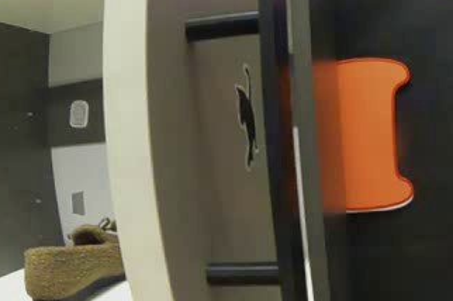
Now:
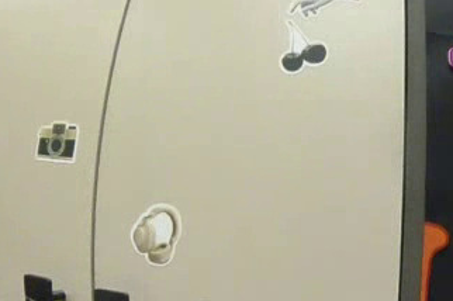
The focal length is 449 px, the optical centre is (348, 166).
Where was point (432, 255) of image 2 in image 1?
[394, 91]
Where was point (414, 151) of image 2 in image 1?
out of view
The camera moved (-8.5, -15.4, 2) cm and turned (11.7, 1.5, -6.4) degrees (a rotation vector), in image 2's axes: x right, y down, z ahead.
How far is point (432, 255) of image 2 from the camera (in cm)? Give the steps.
Same point in image 1: (394, 91)
Lens distortion: too large to triangulate
Depth ≈ 80.6 cm
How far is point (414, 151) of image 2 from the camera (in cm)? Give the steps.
Same point in image 1: out of view, so can't triangulate
Depth ≈ 37.6 cm
